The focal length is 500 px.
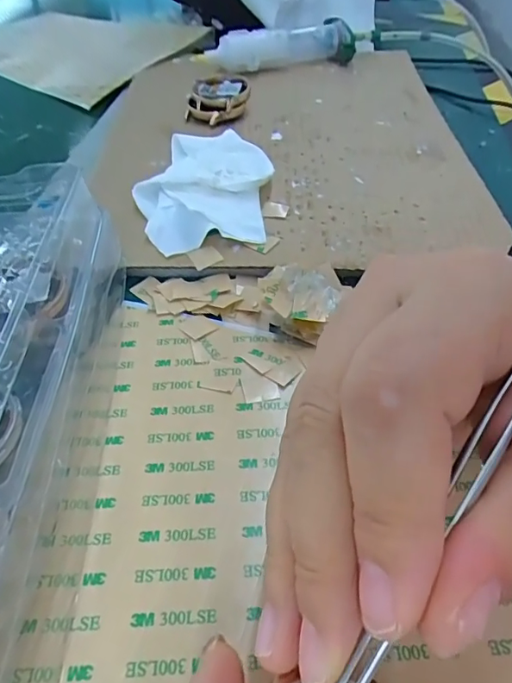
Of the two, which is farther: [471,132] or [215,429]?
[471,132]

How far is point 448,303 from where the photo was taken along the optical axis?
4.07 inches

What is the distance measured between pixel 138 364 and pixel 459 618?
0.561 ft

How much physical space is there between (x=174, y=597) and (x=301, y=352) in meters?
0.115

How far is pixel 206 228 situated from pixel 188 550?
0.161 metres

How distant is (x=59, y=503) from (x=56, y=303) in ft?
0.280

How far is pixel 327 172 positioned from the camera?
325 mm

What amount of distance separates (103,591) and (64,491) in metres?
0.040

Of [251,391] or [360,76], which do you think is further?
[360,76]

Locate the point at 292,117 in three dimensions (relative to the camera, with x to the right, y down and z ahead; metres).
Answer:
(0.028, -0.171, 0.381)

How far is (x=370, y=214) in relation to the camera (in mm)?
290

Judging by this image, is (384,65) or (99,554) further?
(384,65)

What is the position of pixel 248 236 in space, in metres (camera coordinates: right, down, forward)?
(-0.004, -0.057, 0.273)

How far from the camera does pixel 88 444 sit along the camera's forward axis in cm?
19.8

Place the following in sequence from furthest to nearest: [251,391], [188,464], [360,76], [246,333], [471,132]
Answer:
1. [360,76]
2. [471,132]
3. [246,333]
4. [251,391]
5. [188,464]

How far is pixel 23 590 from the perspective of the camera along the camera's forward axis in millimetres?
160

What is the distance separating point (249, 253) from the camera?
26.7cm

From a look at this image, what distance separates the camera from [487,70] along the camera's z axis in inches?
19.00

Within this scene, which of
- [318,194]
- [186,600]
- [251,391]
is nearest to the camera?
[186,600]

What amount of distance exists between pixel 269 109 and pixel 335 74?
10.9 centimetres

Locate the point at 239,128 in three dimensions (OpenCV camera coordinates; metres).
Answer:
(-0.013, -0.164, 0.383)

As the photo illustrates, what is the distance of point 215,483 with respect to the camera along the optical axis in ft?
0.612

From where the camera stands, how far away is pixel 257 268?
26.2 cm
